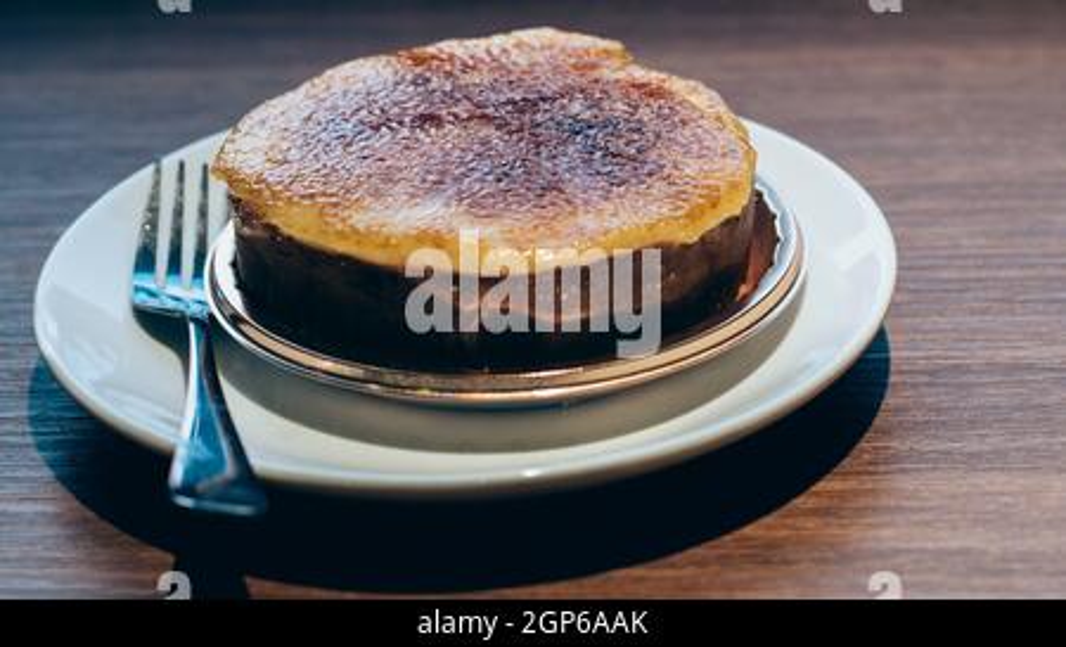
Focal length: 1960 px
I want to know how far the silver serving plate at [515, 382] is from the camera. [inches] 15.2 inches
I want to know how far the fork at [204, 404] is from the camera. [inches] 15.3 inches
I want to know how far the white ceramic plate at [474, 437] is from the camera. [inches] 15.3 inches
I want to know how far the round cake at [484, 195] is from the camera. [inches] 16.0 inches
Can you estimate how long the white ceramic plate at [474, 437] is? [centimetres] 16.5 centimetres
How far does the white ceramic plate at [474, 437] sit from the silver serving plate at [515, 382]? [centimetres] 1.4 centimetres
